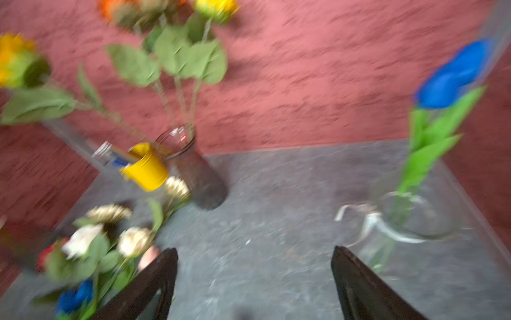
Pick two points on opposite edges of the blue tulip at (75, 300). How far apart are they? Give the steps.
Physical size ~ 4.1 cm
Edges: (70, 290), (79, 307)
Apparent size = sqrt((79 - 70)**2 + (307 - 290)**2) = 19 px
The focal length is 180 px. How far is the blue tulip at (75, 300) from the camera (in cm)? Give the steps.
Distance = focal length * physical size / apparent size = 180 * 4.1 / 19 = 38.8 cm
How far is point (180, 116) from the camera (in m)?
0.581
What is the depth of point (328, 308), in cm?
32.1
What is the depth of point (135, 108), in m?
0.580
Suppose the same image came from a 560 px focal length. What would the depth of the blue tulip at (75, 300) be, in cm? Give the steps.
Distance = focal length * physical size / apparent size = 560 * 4.1 / 19 = 120.8 cm
